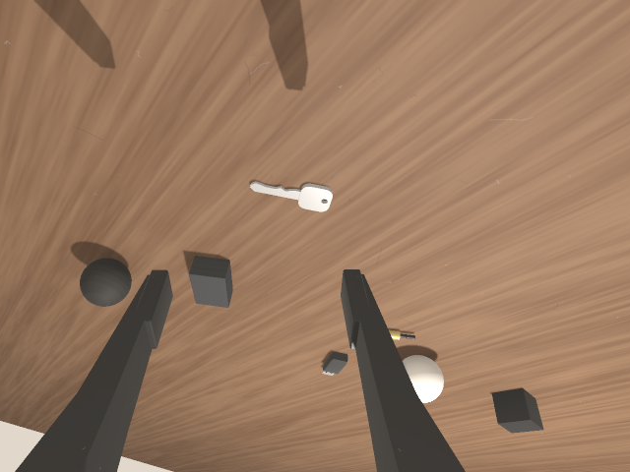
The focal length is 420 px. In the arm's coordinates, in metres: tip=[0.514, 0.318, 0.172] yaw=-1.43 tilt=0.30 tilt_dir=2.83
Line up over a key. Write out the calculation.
Key: at (304, 196)
Where the gripper would land: (283, 146)
Offset right in the picture ≈ 0.013 m
Offset up in the picture ≈ -0.035 m
Picture right, in the arm's axes = (cos(yaw), sin(yaw)) = (cos(-1.43), sin(-1.43)) = (0.140, -0.990)
Picture up, in the arm's axes = (-sin(yaw), cos(yaw)) = (0.990, 0.140)
Move = offset right * picture right + offset up * picture up = 0.013 * (0.140, -0.990) + (-0.035) * (0.990, 0.140) = (-0.033, -0.018) m
Goal = tip + move = (0.514, 0.318) + (-0.033, -0.018) = (0.481, 0.300) m
Distance to move = sqrt((-0.033)^2 + (-0.018)^2) = 0.038 m
Already lined up (within 0.02 m)? 0.038 >= 0.02, so no
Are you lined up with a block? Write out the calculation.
Block: at (212, 281)
Where the gripper would land: (283, 146)
Offset right in the picture ≈ -0.052 m
Offset up in the picture ≈ -0.120 m
Picture right, in the arm's axes = (cos(yaw), sin(yaw)) = (cos(-1.43), sin(-1.43)) = (0.140, -0.990)
Picture up, in the arm's axes = (-sin(yaw), cos(yaw)) = (0.990, 0.140)
Move = offset right * picture right + offset up * picture up = -0.052 * (0.140, -0.990) + (-0.120) * (0.990, 0.140) = (-0.126, 0.035) m
Goal = tip + move = (0.514, 0.318) + (-0.126, 0.035) = (0.388, 0.353) m
Distance to move = sqrt((-0.126)^2 + 0.035^2) = 0.131 m
Lined up (within 0.02 m)? 0.131 >= 0.02, so no
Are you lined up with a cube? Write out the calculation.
Cube: at (517, 411)
Where the gripper would land: (283, 146)
Offset right in the picture ≈ 0.239 m
Offset up in the picture ≈ -0.286 m
Picture right, in the arm's axes = (cos(yaw), sin(yaw)) = (cos(-1.43), sin(-1.43)) = (0.140, -0.990)
Picture up, in the arm's axes = (-sin(yaw), cos(yaw)) = (0.990, 0.140)
Move = offset right * picture right + offset up * picture up = 0.239 * (0.140, -0.990) + (-0.286) * (0.990, 0.140) = (-0.250, -0.277) m
Goal = tip + move = (0.514, 0.318) + (-0.250, -0.277) = (0.264, 0.041) m
Distance to move = sqrt((-0.250)^2 + (-0.277)^2) = 0.373 m
Lined up (within 0.02 m)? 0.373 >= 0.02, so no
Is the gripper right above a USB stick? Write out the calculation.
USB stick: at (335, 363)
Where the gripper would land: (283, 146)
Offset right in the picture ≈ 0.055 m
Offset up in the picture ≈ -0.258 m
Picture right, in the arm's axes = (cos(yaw), sin(yaw)) = (cos(-1.43), sin(-1.43)) = (0.140, -0.990)
Picture up, in the arm's axes = (-sin(yaw), cos(yaw)) = (0.990, 0.140)
Move = offset right * picture right + offset up * picture up = 0.055 * (0.140, -0.990) + (-0.258) * (0.990, 0.140) = (-0.248, -0.091) m
Goal = tip + move = (0.514, 0.318) + (-0.248, -0.091) = (0.266, 0.227) m
Distance to move = sqrt((-0.248)^2 + (-0.091)^2) = 0.264 m
Lined up (within 0.02 m)? 0.264 >= 0.02, so no
